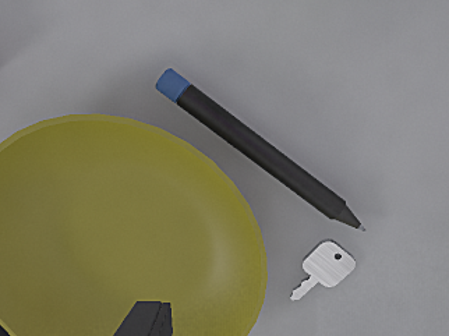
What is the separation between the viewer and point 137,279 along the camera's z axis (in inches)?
10.16

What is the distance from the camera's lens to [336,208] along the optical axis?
21.5 centimetres

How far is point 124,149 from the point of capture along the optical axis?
0.734ft

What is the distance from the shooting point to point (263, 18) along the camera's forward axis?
201mm

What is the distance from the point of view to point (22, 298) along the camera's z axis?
0.26 m

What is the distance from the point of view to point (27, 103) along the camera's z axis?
0.769 ft

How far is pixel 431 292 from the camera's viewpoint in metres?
0.24
